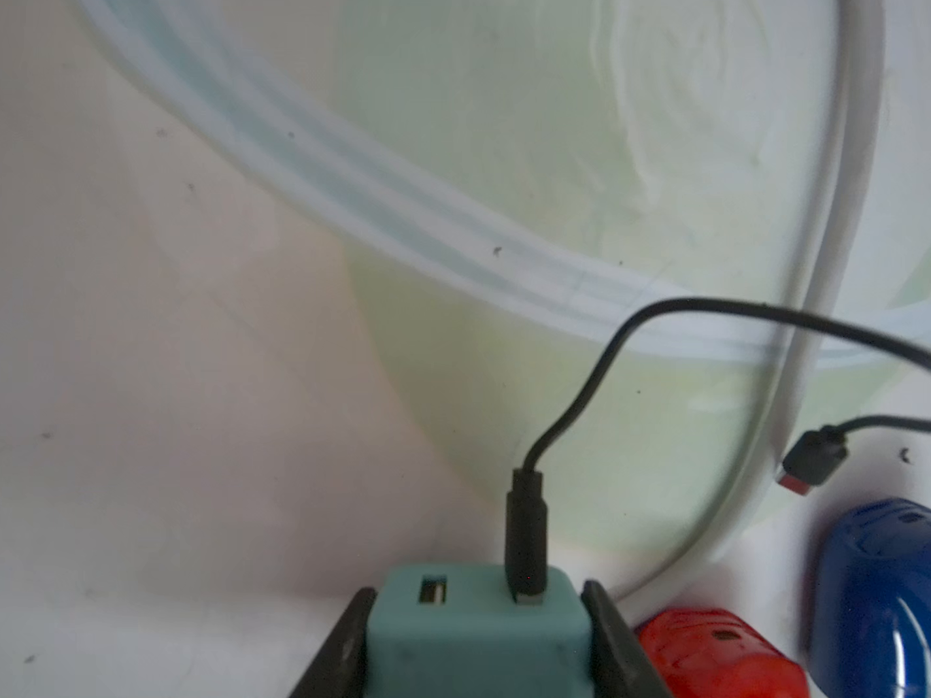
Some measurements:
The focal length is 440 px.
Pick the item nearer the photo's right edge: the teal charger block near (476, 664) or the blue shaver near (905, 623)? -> the blue shaver
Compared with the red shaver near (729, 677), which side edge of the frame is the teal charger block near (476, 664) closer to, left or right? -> left
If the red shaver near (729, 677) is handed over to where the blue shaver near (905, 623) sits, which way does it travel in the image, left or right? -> right
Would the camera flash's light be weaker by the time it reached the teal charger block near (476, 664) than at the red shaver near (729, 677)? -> no
